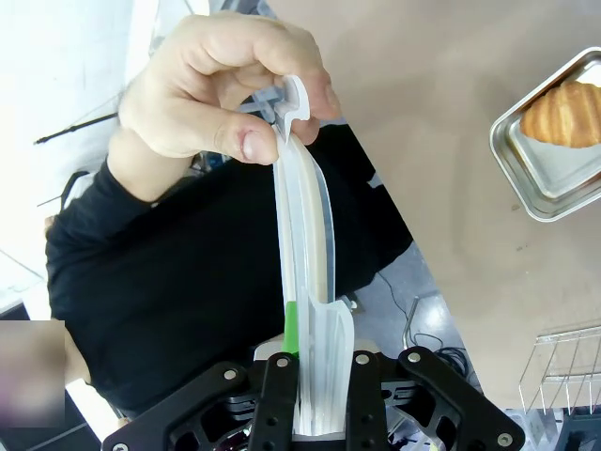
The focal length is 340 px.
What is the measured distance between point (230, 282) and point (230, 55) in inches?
15.74

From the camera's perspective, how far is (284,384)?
0.297 ft

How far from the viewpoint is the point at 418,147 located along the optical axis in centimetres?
46.4

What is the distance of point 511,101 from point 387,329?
1.956 m

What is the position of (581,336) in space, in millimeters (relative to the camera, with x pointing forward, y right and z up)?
(349, 403, -158)

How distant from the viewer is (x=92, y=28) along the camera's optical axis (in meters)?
1.405

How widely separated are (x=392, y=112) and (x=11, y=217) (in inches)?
136.67

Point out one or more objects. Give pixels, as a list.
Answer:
- translucent white-rimmed plastic lid (306, 283)

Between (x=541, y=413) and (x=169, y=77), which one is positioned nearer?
(x=169, y=77)

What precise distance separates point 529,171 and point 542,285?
0.536 feet

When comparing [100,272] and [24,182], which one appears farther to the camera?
[24,182]

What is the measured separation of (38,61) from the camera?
4.403 ft

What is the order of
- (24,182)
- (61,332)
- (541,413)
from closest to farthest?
(61,332) → (541,413) → (24,182)

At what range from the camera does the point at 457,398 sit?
0.265 ft

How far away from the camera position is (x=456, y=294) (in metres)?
0.513

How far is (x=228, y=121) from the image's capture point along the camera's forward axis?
154 mm

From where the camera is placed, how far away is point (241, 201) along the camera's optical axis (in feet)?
1.790

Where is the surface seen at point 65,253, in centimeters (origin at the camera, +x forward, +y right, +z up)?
(44.2, -36.8, -4.1)
